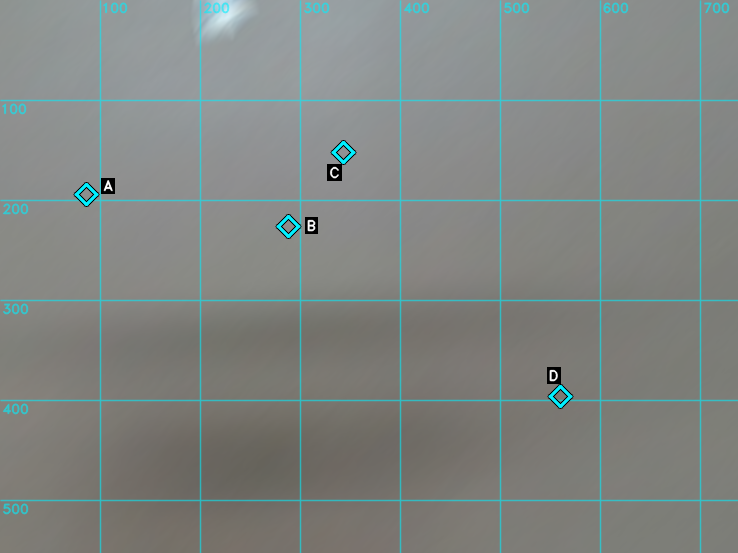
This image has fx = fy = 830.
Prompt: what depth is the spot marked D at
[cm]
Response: 56.9 cm

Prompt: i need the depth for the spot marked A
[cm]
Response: 51.9 cm

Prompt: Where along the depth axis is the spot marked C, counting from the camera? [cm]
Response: 52.8 cm

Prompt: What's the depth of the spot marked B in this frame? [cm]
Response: 53.4 cm

